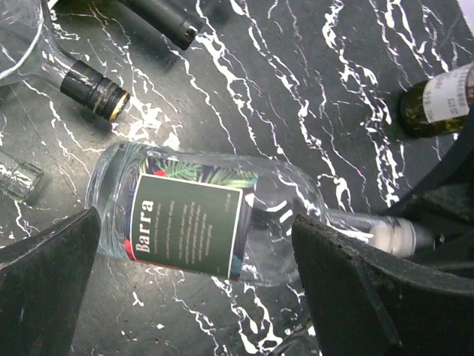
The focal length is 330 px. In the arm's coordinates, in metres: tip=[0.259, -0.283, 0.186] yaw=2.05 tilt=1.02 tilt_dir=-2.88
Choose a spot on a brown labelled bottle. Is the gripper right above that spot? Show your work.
Brown labelled bottle: at (445, 108)
Where the gripper would land: (135, 214)
Offset right in the picture: about 0.332 m
Offset up in the picture: about 0.119 m
Picture right, in the arm's axes = (cos(yaw), sin(yaw)) = (cos(2.05), sin(2.05)) = (-0.461, 0.887)
Picture up, in the arm's axes = (-sin(yaw), cos(yaw)) = (-0.887, -0.461)
Move = offset right * picture right + offset up * picture up = 0.332 * (-0.461, 0.887) + 0.119 * (-0.887, -0.461) = (-0.259, 0.240) m
New position = tip + move = (0.259, -0.283) + (-0.259, 0.240) = (0.000, -0.043) m
Length of the move = sqrt((-0.259)^2 + 0.240^2) = 0.353 m
Lined up (within 0.02 m)? 0.353 >= 0.02, so no
